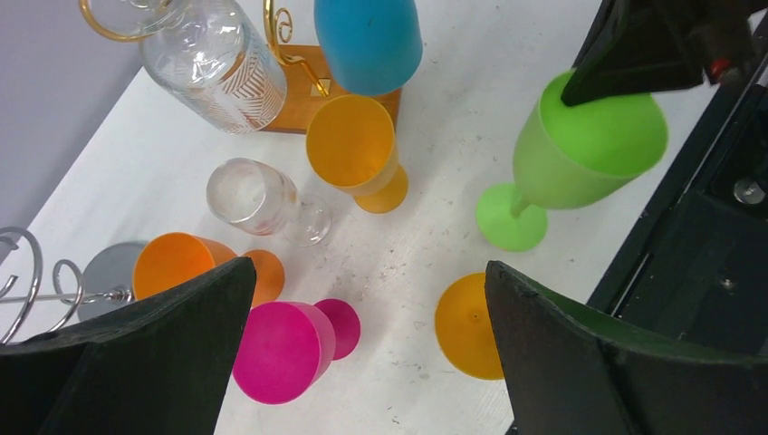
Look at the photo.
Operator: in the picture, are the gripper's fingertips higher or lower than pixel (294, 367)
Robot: higher
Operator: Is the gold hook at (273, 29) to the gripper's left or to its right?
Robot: left
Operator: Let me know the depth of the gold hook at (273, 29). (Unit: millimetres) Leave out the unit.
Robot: 369
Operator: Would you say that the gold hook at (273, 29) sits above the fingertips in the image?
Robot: yes
